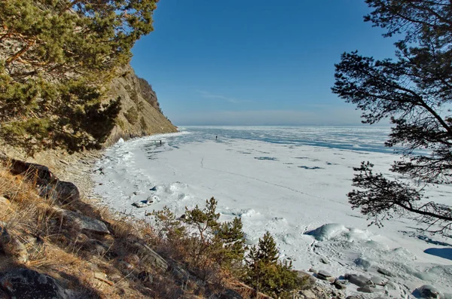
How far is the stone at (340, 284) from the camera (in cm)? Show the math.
Endpoints: (333, 282), (346, 287)
True size ≈ 35.2 cm
Size in the image = √((346 - 333)² + (287 - 282)²) = 14 px
Focal length ≈ 240 px
Distance = focal length · true size / size in the image = 240 · 35.2 / 14 = 603.4 cm
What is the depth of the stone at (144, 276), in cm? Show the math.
Endpoints: (137, 277), (152, 277)
True size ≈ 20.9 cm
Size in the image = 152 - 137 = 15 px
Distance = focal length · true size / size in the image = 240 · 20.9 / 15 = 334.4 cm
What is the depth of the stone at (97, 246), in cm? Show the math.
Endpoints: (85, 241), (106, 252)
True size ≈ 32.3 cm
Size in the image = √((106 - 85)² + (252 - 241)²) = 24 px
Distance = focal length · true size / size in the image = 240 · 32.3 / 24 = 323.0 cm
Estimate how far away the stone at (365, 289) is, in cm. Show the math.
Endpoints: (357, 289), (373, 290)
True size ≈ 38.5 cm
Size in the image = √((373 - 357)² + (290 - 289)²) = 16 px
Distance = focal length · true size / size in the image = 240 · 38.5 / 16 = 577.5 cm
